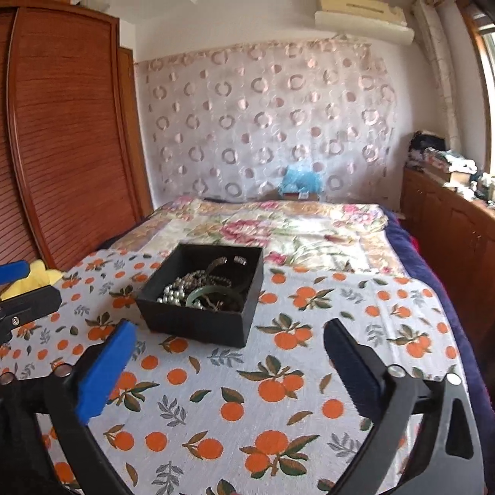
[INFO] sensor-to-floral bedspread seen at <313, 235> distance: 1050 millimetres.
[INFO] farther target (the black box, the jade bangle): The jade bangle.
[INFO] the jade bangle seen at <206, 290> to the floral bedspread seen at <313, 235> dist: 872 millimetres.
